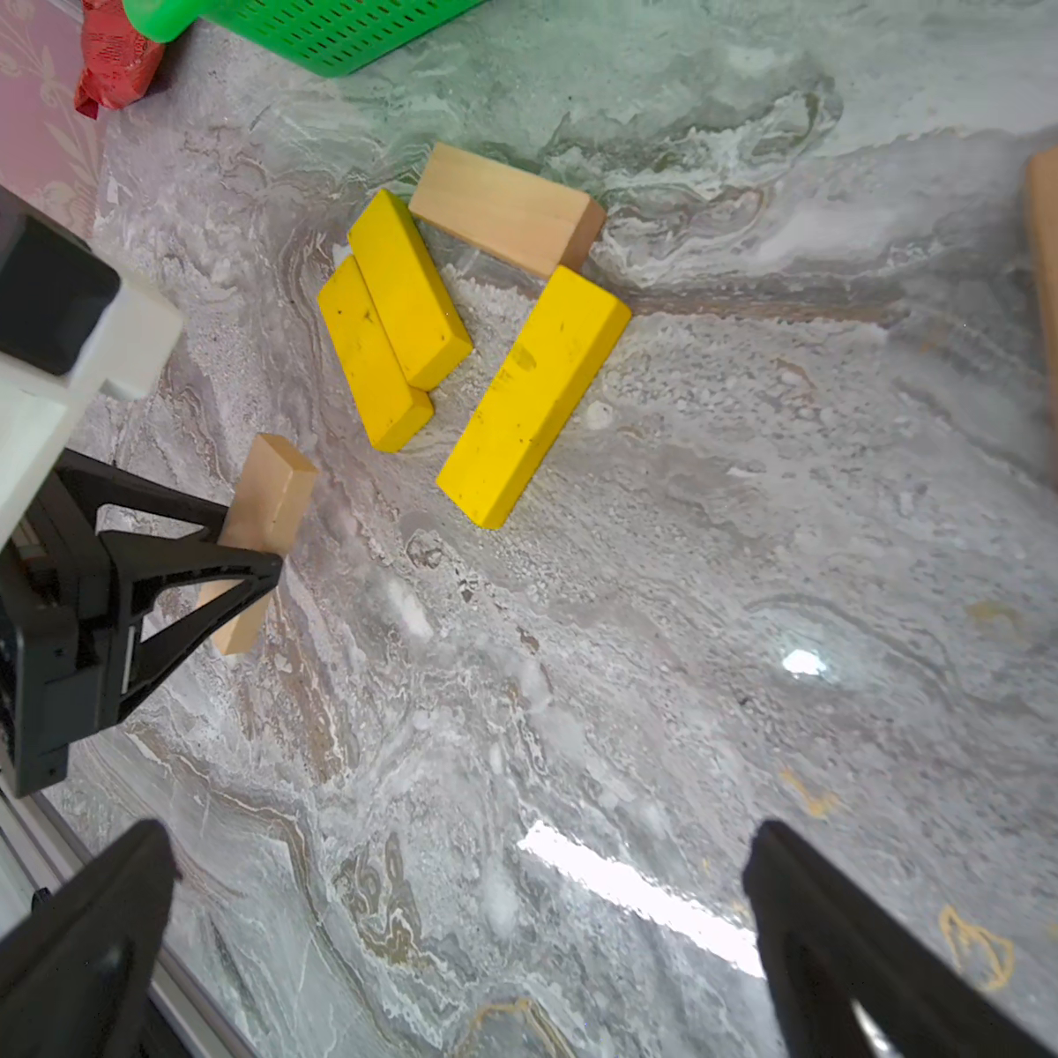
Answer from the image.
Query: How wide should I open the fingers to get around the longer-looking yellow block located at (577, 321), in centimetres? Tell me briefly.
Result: 3.1 centimeters, roughly.
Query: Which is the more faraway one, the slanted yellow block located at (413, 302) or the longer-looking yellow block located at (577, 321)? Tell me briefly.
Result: The slanted yellow block is further away.
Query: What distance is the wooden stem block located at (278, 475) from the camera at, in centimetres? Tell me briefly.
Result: Close to 24.2 centimeters.
